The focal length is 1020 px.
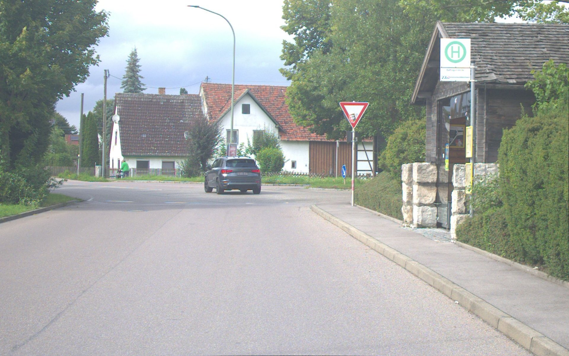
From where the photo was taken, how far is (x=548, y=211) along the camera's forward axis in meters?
11.5

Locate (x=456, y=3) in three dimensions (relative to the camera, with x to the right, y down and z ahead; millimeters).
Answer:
(4417, -4322, 25812)

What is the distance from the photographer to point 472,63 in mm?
15498

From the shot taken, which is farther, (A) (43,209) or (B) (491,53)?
(A) (43,209)

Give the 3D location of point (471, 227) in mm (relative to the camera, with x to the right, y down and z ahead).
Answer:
(2950, 817, 15872)

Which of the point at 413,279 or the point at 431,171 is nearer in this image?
the point at 413,279

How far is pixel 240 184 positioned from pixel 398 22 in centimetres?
1372

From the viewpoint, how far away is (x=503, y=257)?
45.0ft

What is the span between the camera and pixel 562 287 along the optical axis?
11.0 metres

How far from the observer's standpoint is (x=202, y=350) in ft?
26.6

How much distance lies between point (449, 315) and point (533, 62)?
26.5 ft

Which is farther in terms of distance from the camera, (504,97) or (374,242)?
(374,242)

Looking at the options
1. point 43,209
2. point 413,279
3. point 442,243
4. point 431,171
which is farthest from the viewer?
point 43,209

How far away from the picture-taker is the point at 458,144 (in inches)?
815

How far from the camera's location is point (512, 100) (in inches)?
648

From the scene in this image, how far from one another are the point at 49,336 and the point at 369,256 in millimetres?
7923

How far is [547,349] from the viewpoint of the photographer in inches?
305

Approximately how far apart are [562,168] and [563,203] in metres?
0.39

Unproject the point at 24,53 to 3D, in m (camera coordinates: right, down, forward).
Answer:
(-7.76, -3.61, 30.48)

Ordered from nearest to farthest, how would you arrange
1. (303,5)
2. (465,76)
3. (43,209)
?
(465,76), (43,209), (303,5)

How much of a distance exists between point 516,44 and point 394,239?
3983 mm

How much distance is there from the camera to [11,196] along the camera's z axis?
101 feet

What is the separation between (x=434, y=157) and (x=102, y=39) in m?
14.7
